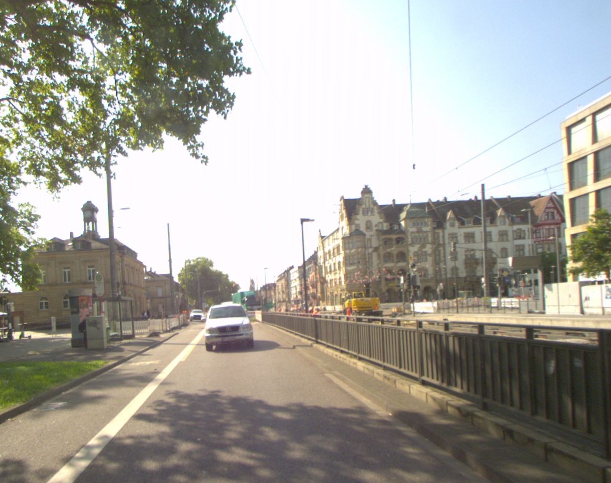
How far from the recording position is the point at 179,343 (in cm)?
1942

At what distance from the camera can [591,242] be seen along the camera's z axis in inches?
1420

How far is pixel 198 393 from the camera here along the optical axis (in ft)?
23.6

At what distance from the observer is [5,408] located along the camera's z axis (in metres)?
5.56

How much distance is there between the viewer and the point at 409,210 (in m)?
87.4

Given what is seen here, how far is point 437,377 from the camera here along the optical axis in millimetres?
5383

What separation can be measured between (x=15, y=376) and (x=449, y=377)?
31.5 feet

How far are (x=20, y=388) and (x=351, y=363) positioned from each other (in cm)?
728

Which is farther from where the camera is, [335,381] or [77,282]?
[77,282]

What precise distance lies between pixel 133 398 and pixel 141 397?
0.17m

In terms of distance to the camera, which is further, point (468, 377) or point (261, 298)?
point (261, 298)

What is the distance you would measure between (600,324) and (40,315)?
5473cm

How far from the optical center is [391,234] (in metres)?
85.2

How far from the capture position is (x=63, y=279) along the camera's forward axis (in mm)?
47159

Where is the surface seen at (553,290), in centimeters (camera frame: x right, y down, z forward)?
(1324, 304, 2463)

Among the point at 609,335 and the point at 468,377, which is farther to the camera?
the point at 609,335

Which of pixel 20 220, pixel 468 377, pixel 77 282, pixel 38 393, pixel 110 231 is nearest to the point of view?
pixel 468 377

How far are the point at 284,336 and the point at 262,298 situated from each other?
20.3m

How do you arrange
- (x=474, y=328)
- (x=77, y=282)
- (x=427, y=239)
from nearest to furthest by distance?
(x=474, y=328) < (x=77, y=282) < (x=427, y=239)

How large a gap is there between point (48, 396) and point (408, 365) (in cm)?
673

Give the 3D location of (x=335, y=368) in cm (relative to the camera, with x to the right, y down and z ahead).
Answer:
(64, 296, 905)

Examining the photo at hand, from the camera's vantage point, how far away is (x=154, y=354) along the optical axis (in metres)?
14.7

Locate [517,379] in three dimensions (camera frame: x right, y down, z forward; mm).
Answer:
(1895, 1298, 3891)
